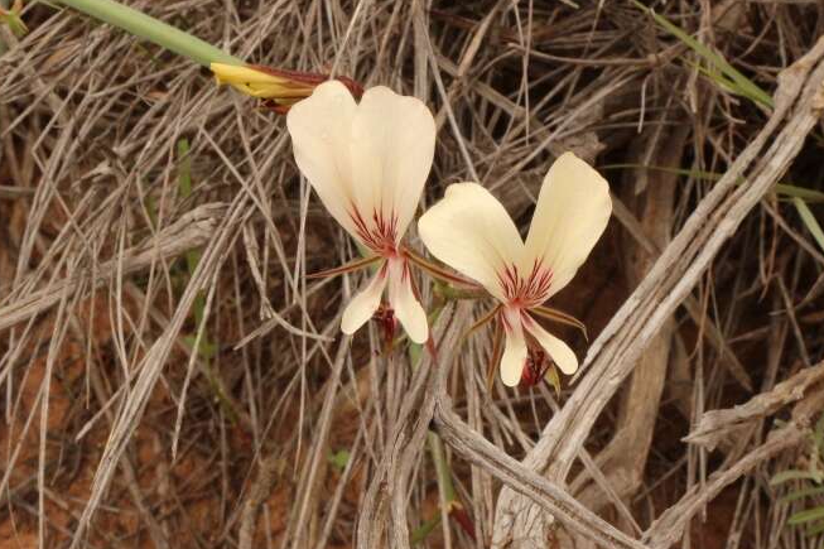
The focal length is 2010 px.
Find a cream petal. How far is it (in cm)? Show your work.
Pixel: (326, 145)
Edges: (318, 85), (347, 231)
Size in the image = √((347 - 318)² + (231 - 85)²) = 149 px
Real size ≈ 2.4 cm
Depth = focal length × real size / size in the image = 2010 × 2.4 / 149 = 32.4 cm
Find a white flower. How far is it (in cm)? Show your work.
Pixel: (370, 186)
Edges: (340, 82), (409, 338)
Size in the image = √((409 - 340)² + (338 - 82)²) = 265 px
Real size ≈ 4.3 cm
Depth = focal length × real size / size in the image = 2010 × 4.3 / 265 = 32.6 cm
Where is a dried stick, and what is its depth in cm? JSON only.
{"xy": [5, 314], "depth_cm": 41.2}
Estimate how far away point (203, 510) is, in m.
0.489
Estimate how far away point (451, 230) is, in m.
0.321
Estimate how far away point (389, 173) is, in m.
0.327
